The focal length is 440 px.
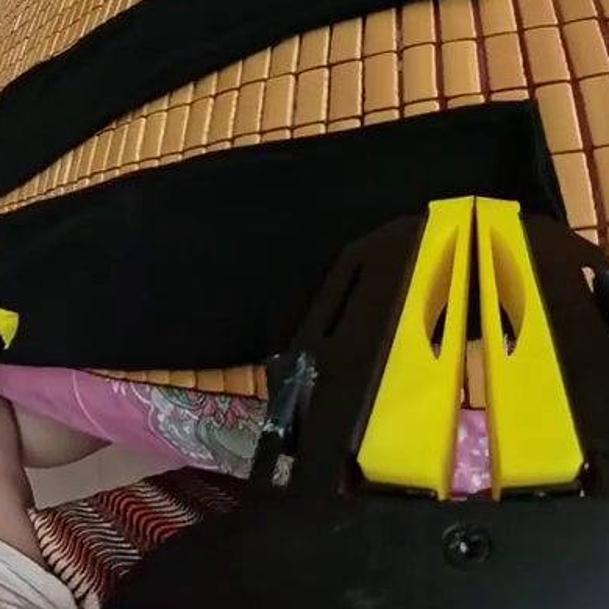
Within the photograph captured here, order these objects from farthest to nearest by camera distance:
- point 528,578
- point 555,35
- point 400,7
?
point 400,7 > point 555,35 > point 528,578

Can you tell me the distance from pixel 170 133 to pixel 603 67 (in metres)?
0.287

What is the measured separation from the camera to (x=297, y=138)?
0.243 m

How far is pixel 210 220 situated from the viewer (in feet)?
0.894

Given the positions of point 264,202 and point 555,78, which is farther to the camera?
point 264,202

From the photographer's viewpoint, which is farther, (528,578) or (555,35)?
(555,35)

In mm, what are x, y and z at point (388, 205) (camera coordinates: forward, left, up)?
(211, -40, 49)

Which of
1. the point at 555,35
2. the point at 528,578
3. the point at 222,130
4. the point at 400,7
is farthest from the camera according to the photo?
the point at 222,130

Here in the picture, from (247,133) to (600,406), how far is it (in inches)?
10.07

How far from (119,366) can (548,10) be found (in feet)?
1.174

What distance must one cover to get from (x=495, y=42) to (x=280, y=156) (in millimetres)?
138

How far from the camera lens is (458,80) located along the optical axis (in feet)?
0.639

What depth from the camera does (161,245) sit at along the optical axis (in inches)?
11.60

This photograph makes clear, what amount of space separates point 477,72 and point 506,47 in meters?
0.022

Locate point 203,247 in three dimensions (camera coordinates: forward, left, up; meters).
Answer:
(0.274, 0.063, 0.033)

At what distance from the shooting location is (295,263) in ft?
0.781

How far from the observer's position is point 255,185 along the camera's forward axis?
10.06 inches

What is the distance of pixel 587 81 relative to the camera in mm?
157

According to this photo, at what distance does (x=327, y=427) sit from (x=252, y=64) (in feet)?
0.886

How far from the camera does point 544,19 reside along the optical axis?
0.170m

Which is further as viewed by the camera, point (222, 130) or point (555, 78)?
point (222, 130)

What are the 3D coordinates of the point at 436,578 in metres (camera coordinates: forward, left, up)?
(0.047, -0.013, -0.034)

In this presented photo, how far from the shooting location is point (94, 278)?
0.333 meters
